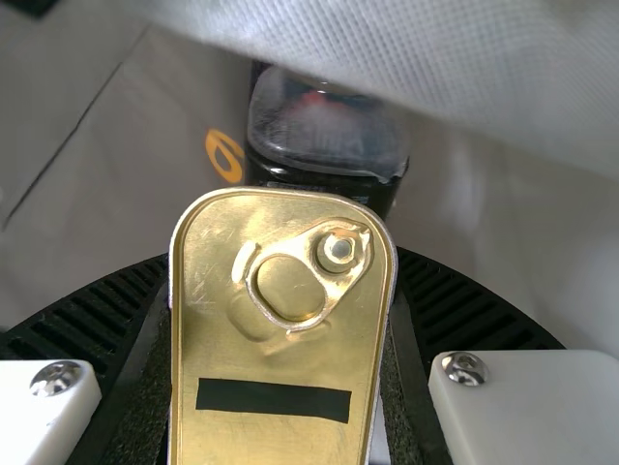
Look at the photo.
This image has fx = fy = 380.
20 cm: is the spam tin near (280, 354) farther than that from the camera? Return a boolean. false
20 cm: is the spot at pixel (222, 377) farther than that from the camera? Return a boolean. false
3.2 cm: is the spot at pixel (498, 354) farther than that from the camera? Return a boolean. true
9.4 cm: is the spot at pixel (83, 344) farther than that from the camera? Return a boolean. false
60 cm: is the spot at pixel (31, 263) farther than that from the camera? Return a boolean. false
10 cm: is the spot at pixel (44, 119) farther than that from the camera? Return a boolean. true
